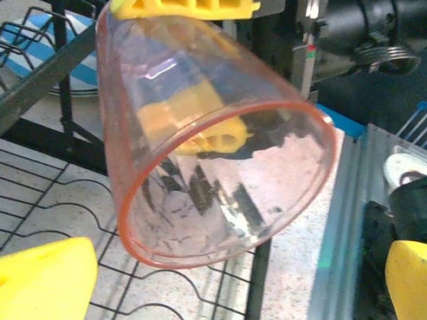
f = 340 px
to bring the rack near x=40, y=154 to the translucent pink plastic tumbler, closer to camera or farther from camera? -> Closer
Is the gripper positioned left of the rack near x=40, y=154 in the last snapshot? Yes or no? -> No
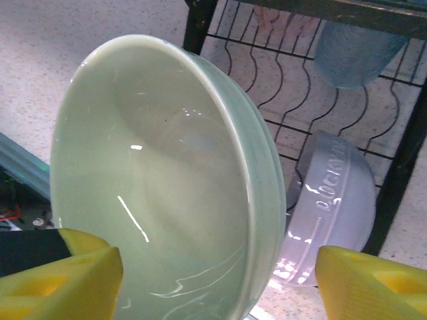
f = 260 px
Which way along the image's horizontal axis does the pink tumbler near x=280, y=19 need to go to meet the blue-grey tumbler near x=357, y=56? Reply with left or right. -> Right
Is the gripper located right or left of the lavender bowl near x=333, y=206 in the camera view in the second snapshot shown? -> Left
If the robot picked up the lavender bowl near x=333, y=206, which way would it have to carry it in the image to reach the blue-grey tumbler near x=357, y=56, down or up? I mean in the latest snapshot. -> Up
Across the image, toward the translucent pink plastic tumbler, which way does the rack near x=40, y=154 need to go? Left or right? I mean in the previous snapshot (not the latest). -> Right
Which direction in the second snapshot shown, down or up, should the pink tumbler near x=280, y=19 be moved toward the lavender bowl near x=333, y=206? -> Down
